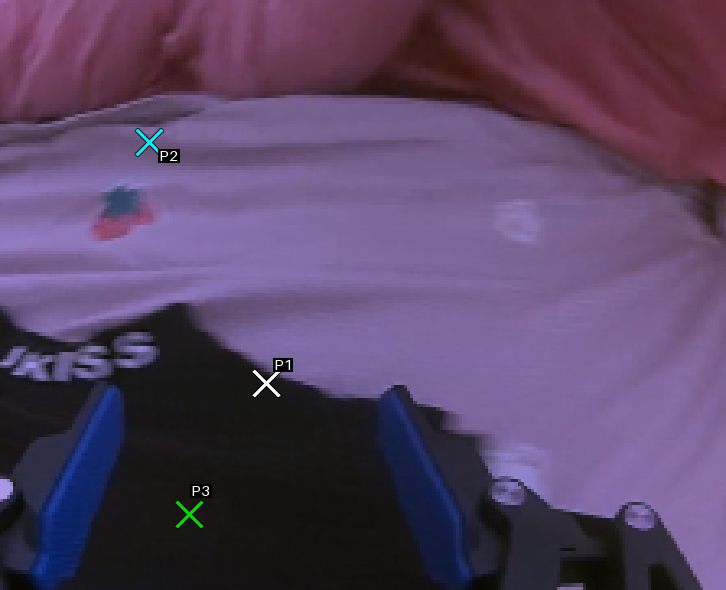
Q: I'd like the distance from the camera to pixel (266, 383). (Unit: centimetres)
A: ~22.7cm
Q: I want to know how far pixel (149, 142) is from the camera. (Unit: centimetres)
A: ~36.8cm
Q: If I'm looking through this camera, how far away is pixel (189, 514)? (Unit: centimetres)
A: ~17.2cm
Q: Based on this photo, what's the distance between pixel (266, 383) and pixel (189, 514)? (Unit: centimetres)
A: ~7.5cm
